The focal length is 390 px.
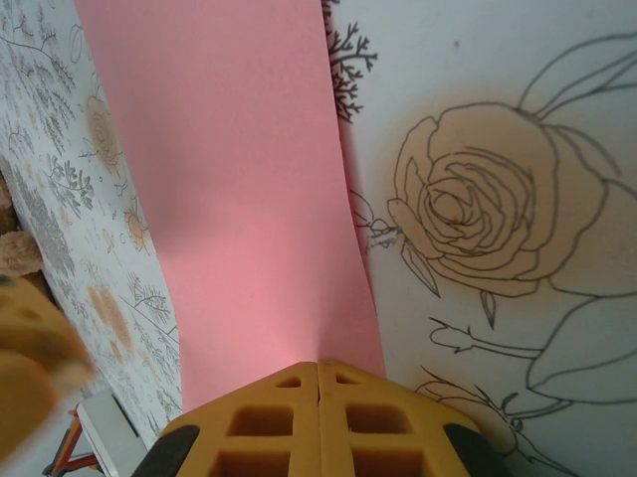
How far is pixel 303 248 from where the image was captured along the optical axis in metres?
0.080

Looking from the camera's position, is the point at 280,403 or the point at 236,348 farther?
the point at 236,348

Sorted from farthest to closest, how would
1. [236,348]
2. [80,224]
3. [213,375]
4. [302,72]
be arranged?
[80,224] > [213,375] > [236,348] > [302,72]

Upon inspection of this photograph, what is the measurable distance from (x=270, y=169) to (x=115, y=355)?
0.277m

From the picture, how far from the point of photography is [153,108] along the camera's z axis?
0.359ft

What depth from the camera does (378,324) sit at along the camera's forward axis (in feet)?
0.243

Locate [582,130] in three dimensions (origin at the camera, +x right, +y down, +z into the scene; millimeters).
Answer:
(28, -11, 41)

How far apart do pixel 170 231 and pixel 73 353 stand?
48 mm

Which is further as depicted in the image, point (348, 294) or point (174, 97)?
point (174, 97)

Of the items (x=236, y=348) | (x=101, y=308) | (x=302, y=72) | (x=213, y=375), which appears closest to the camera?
(x=302, y=72)

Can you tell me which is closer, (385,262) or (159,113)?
(385,262)

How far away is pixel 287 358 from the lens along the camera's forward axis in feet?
0.331

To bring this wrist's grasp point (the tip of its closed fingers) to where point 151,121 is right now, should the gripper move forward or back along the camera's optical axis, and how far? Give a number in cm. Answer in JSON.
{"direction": "forward", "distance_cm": 2.0}

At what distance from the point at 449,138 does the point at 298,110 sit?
0.029 meters

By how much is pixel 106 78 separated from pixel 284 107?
0.292 ft

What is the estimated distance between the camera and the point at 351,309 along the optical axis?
77 mm

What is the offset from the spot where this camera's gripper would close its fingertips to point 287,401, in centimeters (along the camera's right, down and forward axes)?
(-0.6, -0.4, -2.2)

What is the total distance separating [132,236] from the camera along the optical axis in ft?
0.541

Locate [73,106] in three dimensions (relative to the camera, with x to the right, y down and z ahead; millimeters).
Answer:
(-104, -55, 164)

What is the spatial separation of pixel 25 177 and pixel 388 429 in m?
0.364

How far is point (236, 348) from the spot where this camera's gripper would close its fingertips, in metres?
0.039

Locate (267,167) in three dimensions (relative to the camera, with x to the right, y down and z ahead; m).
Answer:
(-0.011, -0.014, 0.081)

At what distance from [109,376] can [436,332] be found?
37.9cm

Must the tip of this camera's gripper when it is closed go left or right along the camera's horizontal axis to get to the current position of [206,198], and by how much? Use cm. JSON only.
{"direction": "left", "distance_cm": 3.0}

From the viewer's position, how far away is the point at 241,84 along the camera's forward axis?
0.257ft

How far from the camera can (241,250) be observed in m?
0.099

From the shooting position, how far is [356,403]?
71 millimetres
